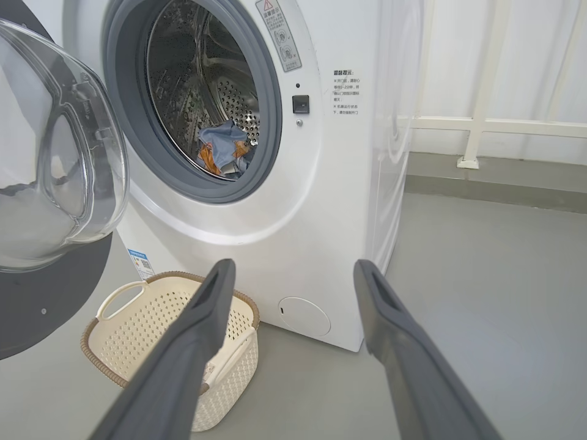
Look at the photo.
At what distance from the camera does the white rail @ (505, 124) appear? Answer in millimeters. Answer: I'd say 1012 mm.
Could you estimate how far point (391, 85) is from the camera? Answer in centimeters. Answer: The camera is 36.3 cm from point (391, 85).
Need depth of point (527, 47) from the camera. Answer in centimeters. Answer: Roughly 90.5 cm.
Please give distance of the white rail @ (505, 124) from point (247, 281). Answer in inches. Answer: Close to 39.6 in.
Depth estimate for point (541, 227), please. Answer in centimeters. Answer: About 90.3 cm from the camera.
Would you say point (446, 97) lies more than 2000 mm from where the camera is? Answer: No
